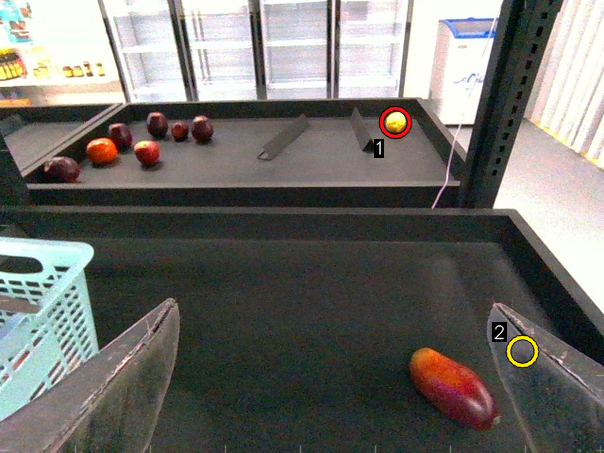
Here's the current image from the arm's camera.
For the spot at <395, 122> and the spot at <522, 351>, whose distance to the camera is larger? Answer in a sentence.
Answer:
Between the spot at <522, 351> and the spot at <395, 122>, the one that lies farther from the camera is the spot at <395, 122>.
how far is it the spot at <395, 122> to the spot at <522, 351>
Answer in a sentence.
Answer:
The direct distance between the spot at <395, 122> and the spot at <522, 351> works out to 1335 millimetres.
